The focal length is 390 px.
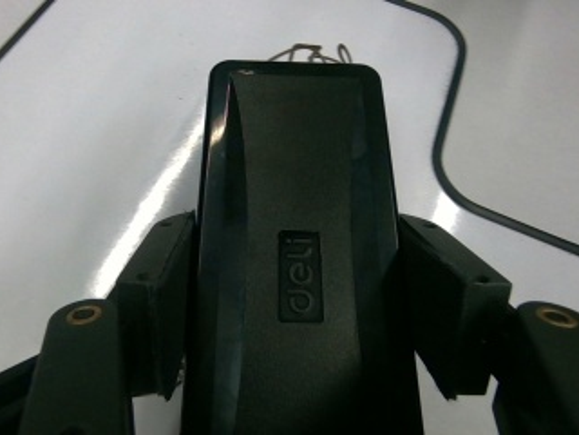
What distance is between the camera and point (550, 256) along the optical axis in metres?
0.134

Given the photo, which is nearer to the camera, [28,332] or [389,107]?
[28,332]

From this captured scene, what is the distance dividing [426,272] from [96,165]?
0.348 ft

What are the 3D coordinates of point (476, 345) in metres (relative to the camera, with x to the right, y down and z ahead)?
(0.031, 0.021, 0.068)

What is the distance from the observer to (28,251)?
113mm

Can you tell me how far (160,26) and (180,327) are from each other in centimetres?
12.8

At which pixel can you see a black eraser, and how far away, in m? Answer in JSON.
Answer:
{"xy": [295, 225], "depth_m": 0.084}

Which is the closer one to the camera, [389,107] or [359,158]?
[359,158]

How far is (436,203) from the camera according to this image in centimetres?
13.6

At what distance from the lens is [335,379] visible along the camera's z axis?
74 mm

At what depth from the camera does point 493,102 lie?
0.525ft

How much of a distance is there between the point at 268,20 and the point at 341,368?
0.138 metres

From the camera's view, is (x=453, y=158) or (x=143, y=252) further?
(x=453, y=158)

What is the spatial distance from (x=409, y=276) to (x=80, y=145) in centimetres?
11.2

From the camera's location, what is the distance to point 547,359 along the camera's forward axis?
0.056m

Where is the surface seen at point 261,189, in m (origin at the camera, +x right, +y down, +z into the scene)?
(-0.006, -0.006, 0.086)

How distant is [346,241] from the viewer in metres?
0.084

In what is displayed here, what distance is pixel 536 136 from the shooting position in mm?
156
